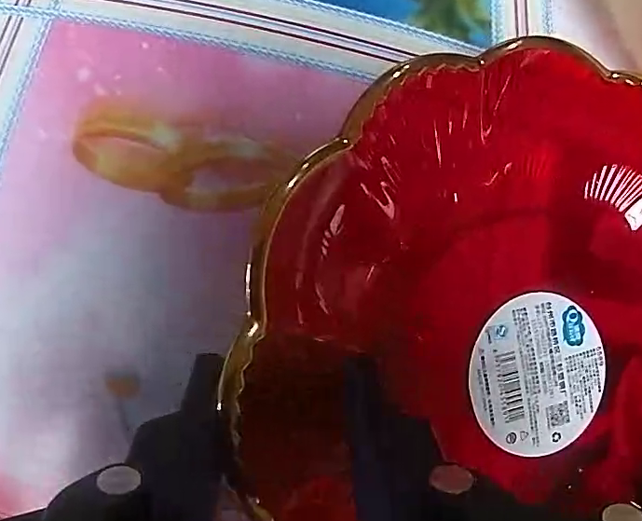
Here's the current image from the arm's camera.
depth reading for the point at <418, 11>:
0.16m
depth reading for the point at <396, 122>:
0.12m
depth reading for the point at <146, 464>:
0.08m
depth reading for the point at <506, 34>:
0.16m
